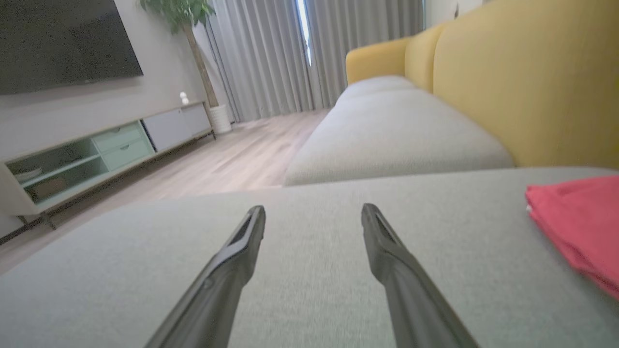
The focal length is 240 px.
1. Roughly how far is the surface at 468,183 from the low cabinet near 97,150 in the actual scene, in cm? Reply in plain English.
Measured in 3D, the distance from the surface at 468,183 to the low cabinet near 97,150 is 233.9 centimeters.
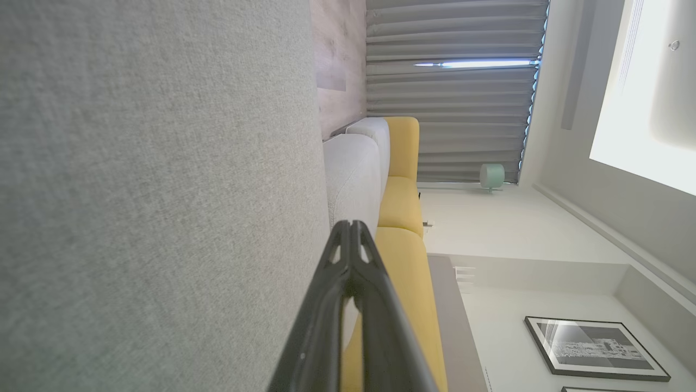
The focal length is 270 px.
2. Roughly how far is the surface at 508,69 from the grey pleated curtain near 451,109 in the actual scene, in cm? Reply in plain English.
Measured in 3D, the distance from the surface at 508,69 to the grey pleated curtain near 451,109 is 76.2 centimeters.
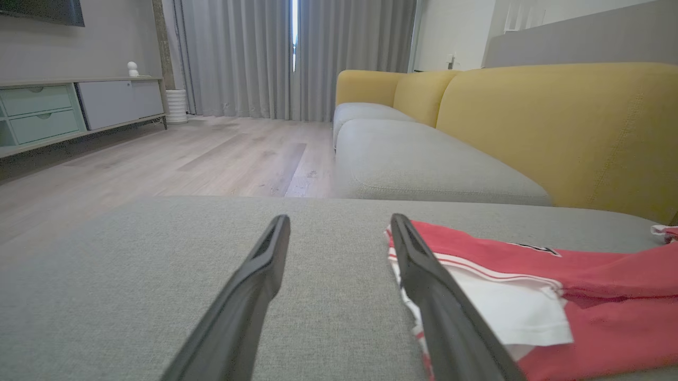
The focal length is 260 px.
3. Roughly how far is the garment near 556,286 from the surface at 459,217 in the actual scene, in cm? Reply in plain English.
Measured in 3D, the distance from the garment near 556,286 to the surface at 459,217 is 18.3 centimeters.
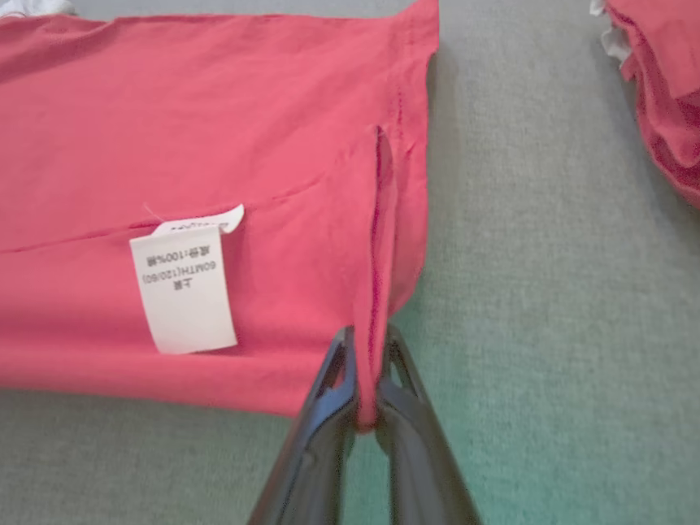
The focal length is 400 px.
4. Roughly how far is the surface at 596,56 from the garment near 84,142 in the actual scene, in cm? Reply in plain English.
Measured in 3D, the distance from the surface at 596,56 to the garment near 84,142 is 26.9 centimeters.
